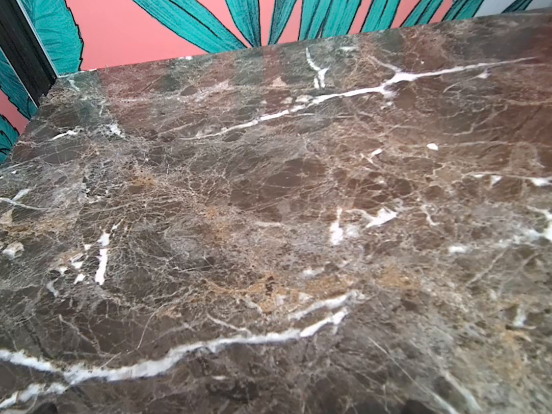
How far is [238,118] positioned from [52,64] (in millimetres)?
287

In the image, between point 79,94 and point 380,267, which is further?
point 79,94

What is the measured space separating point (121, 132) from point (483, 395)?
0.299m

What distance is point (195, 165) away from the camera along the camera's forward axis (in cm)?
26.1

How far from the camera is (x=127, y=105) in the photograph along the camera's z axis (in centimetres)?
32.3

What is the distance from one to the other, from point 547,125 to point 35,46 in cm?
50.1

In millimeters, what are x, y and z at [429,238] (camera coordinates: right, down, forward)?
(85, 17, 209)

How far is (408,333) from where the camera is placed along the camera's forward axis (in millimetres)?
174

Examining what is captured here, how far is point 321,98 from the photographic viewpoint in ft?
0.998

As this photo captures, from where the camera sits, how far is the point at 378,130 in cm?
27.3

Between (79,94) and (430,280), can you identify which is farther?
(79,94)

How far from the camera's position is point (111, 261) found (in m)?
0.207

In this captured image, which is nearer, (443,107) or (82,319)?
(82,319)

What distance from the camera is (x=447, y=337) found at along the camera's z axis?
17.2cm

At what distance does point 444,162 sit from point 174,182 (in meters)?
0.186

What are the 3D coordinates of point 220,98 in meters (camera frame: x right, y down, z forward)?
(-0.053, -0.093, 0.317)

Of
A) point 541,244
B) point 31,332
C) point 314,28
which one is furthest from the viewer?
point 314,28

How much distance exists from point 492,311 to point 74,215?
0.260 metres

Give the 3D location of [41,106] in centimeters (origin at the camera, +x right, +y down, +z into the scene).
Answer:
(-24.9, -9.9, 33.4)

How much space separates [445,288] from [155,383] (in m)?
0.154

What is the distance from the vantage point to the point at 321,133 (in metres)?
0.275

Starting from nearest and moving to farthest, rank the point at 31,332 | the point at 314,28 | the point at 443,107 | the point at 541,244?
the point at 31,332
the point at 541,244
the point at 443,107
the point at 314,28

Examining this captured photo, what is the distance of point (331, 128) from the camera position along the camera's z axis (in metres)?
0.278
